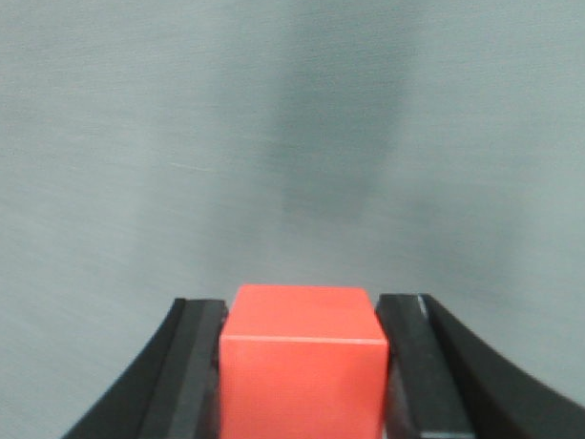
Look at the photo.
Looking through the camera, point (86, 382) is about 8.9 inches away.
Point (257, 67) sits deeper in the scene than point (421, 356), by 5.6 inches.
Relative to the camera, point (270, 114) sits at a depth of 9.2 inches.
